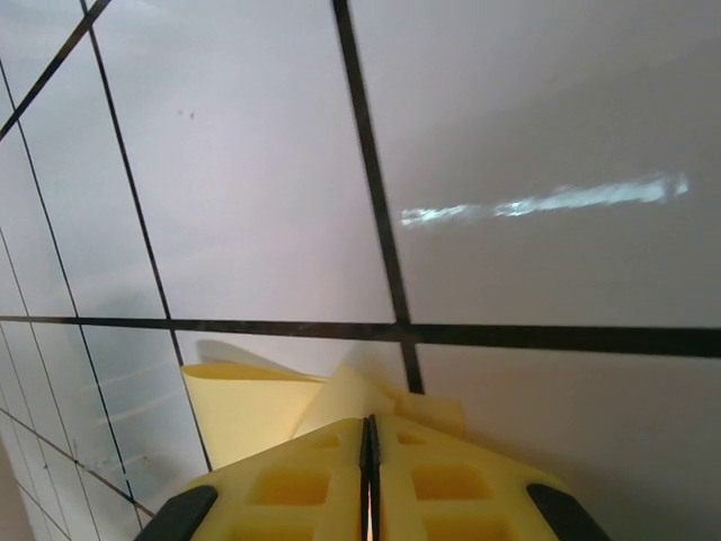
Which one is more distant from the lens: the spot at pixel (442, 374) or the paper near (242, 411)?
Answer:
the paper near (242, 411)
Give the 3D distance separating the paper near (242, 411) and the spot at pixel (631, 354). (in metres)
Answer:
about 0.102 m
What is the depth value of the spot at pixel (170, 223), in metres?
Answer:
about 0.136 m
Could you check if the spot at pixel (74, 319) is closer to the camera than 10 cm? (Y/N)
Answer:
N
